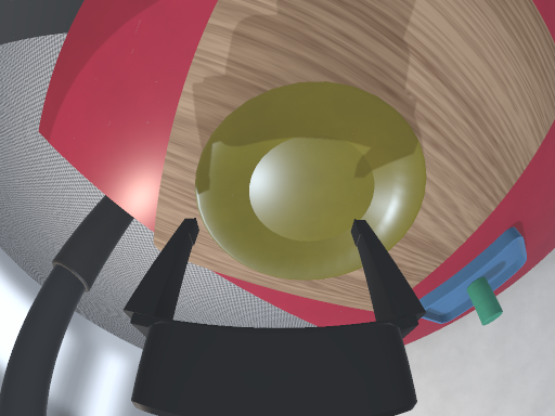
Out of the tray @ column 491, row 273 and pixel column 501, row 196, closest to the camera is pixel column 501, row 196.
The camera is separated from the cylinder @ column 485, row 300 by 24 cm.
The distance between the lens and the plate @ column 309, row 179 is 18 cm.
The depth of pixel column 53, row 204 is 118 cm.
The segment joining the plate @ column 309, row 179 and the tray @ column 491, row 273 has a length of 39 cm.
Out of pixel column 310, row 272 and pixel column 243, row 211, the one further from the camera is pixel column 310, row 272.
